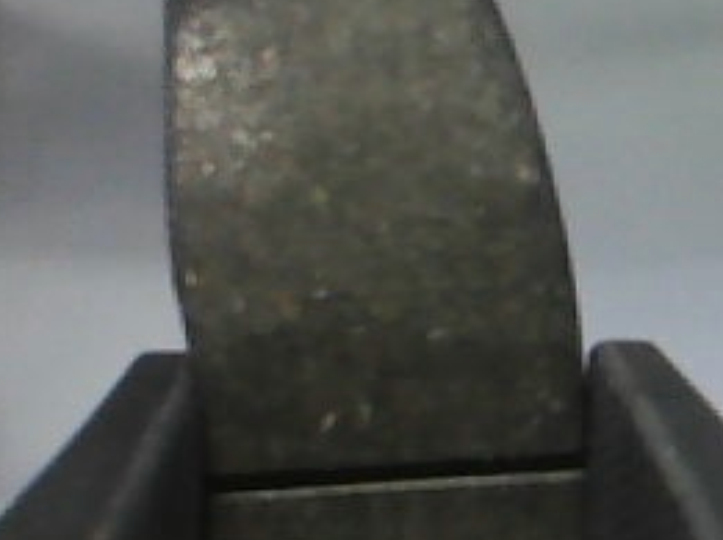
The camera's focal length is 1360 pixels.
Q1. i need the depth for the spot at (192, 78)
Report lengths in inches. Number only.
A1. 4.7

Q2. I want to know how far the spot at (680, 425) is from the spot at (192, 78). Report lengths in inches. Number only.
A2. 2.0

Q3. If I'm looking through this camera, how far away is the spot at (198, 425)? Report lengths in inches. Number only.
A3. 4.6

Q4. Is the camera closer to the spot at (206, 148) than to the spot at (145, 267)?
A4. yes

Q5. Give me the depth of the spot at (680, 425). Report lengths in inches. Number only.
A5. 4.2

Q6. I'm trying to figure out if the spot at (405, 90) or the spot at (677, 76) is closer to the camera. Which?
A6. spot at (405, 90)

